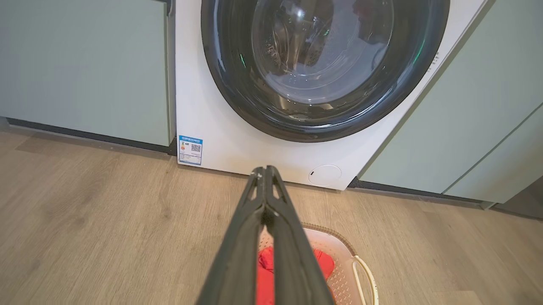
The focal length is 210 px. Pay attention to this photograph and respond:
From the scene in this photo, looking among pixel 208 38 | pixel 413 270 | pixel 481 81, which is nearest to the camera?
pixel 208 38

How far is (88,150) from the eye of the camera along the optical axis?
2.187 ft

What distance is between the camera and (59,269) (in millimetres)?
415

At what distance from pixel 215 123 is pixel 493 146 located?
97.8 cm

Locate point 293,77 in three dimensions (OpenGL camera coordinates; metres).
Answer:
(0.057, 0.172, -0.514)

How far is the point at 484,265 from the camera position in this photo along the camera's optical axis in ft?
2.385

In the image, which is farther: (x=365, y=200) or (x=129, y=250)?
(x=365, y=200)

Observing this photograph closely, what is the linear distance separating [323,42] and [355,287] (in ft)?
1.759

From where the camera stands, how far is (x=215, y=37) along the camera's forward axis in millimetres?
408

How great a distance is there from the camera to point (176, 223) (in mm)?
562

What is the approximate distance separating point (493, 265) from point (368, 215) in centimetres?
52.6

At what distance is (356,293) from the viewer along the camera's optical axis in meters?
0.414

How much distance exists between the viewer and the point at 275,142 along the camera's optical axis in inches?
24.48

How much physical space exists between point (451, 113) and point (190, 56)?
73.5 centimetres

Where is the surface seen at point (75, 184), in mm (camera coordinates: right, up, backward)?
(-558, -106, -571)

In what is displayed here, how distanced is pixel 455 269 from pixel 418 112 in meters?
0.577

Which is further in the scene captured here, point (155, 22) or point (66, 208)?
point (66, 208)

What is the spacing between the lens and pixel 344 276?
0.461 meters

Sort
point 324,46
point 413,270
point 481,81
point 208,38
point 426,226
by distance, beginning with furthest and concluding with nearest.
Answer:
point 426,226 → point 413,270 → point 481,81 → point 324,46 → point 208,38

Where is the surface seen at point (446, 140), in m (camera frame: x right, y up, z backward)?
(0.582, 0.020, -0.673)

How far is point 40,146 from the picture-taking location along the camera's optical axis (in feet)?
2.067

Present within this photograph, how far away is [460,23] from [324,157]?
1.510 ft
